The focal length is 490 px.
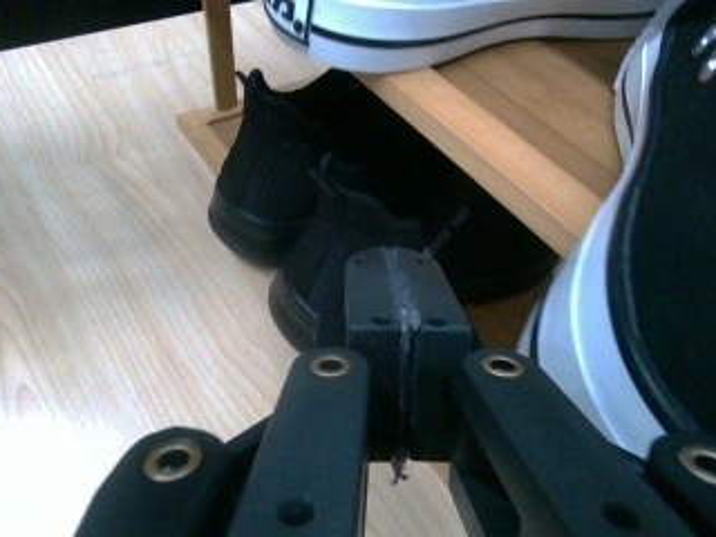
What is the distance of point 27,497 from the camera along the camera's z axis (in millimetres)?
243

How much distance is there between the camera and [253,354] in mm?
309

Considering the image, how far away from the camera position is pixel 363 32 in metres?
0.159

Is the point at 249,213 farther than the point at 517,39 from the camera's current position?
Yes

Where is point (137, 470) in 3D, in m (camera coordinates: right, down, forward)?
(-0.025, 0.023, 0.054)

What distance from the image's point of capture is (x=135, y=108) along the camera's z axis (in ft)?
1.441

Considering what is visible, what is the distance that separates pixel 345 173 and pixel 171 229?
176 mm

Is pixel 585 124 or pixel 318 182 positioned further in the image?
pixel 318 182

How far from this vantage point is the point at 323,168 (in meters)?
0.227

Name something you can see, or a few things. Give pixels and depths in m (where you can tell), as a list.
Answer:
- thin rack post (222, 52): 0.393 m
- tilted sneaker (705, 278)

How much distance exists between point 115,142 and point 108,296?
0.161m

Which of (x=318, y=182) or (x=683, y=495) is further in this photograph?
(x=318, y=182)

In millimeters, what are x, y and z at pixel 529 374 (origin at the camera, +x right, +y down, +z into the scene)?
(25, 16, 72)

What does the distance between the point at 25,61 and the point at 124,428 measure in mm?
398

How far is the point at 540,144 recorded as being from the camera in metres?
0.169

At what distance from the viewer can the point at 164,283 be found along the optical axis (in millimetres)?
332

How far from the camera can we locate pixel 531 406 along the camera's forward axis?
65 mm

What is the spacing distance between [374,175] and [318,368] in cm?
21.1
